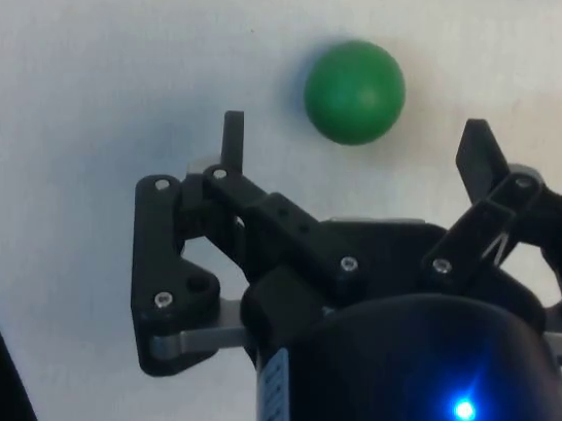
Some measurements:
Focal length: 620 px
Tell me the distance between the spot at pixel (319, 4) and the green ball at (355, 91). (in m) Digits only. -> 0.047
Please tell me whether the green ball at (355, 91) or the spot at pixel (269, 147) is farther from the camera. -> spot at pixel (269, 147)
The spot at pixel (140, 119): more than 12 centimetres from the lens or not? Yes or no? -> yes
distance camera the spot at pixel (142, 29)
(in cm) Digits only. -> 28.2
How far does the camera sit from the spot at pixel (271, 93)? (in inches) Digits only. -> 11.8
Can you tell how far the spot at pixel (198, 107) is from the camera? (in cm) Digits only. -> 30.5
